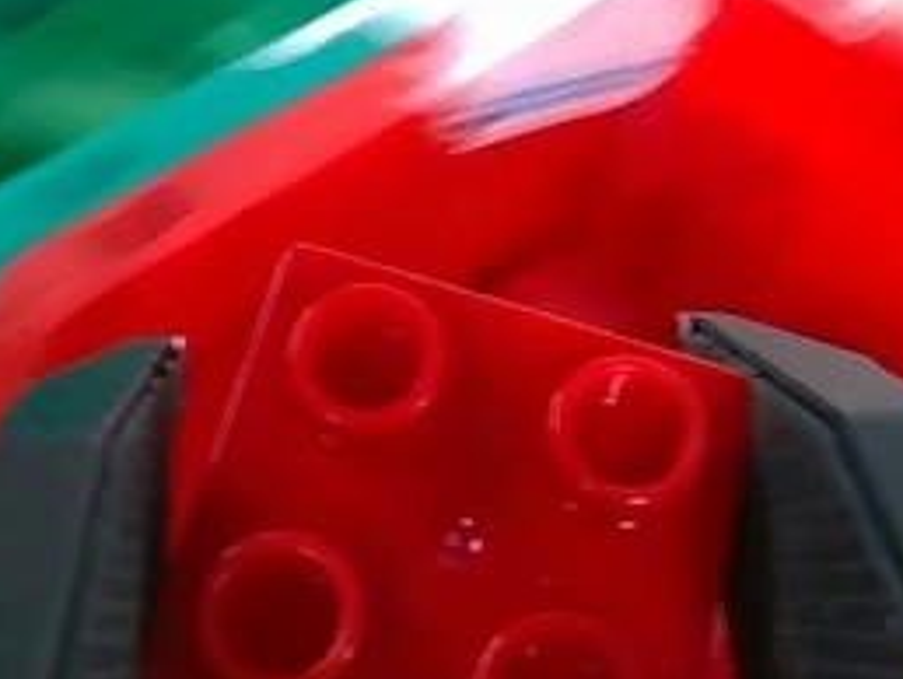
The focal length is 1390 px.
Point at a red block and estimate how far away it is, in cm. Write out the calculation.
Pixel: (446, 572)
Endpoints: (198, 489), (709, 635)
Apparent size = sqrt((709 - 198)**2 + (635 - 489)**2) = 531 px
Physical size ~ 3.2 cm
Depth = focal length * physical size / apparent size = 1390 * 3.2 / 531 = 8.4 cm
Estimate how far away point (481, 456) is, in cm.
8.4
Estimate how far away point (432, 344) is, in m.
0.086
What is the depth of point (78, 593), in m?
0.064
